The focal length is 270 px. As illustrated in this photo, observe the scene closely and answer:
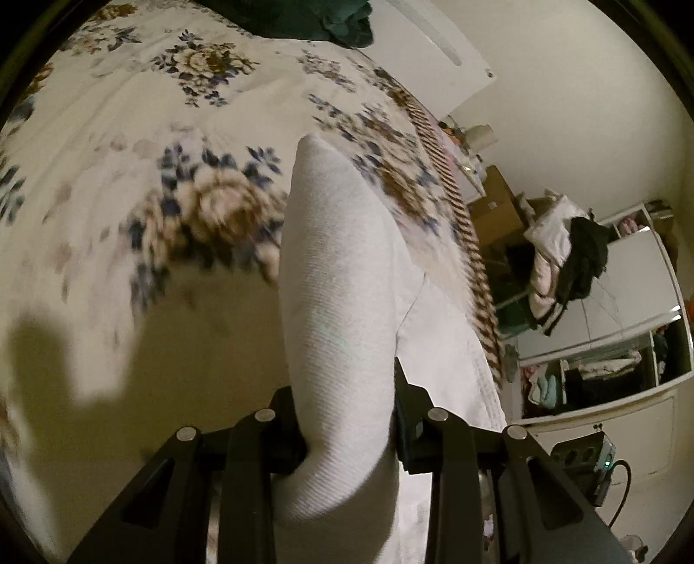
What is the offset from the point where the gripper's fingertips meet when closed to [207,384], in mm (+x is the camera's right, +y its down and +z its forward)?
(-115, 33, 43)

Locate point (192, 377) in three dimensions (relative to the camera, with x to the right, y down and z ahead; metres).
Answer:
(-0.125, 0.062, 0.167)

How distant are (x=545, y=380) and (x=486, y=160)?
211.2 centimetres

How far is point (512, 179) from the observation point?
178.9cm

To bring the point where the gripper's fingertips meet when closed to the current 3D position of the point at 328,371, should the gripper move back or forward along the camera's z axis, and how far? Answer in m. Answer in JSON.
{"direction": "back", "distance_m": 0.055}

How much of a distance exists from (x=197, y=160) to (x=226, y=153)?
0.04m

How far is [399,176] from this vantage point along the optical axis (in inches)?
20.77

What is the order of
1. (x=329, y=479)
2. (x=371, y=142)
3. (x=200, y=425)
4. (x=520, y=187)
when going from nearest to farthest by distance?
(x=329, y=479) → (x=200, y=425) → (x=371, y=142) → (x=520, y=187)

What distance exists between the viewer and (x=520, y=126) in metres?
1.30

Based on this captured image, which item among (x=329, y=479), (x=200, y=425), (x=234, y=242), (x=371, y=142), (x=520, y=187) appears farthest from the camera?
(x=520, y=187)

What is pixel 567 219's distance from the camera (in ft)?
4.29

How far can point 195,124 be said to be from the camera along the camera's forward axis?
0.23 m

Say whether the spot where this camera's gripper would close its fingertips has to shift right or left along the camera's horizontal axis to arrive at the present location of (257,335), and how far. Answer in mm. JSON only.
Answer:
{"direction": "left", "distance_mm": 86}

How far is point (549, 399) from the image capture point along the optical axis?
1948 millimetres

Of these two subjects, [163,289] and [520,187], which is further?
[520,187]

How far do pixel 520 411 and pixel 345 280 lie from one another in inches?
112.55

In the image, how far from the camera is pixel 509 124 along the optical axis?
131.3 centimetres

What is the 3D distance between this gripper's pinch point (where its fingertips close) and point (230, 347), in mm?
123

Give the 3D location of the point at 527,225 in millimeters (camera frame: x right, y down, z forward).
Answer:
(1353, -556, 1748)

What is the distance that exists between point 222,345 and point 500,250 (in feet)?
6.97

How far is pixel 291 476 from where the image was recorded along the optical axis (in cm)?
6.3

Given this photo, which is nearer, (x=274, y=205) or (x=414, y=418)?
(x=414, y=418)

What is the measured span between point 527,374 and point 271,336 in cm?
283.7

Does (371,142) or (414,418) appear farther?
(371,142)

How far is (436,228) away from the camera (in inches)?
21.49

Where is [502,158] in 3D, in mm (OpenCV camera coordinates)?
(1104, -1047, 1613)

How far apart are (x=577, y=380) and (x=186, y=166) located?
2.97 meters
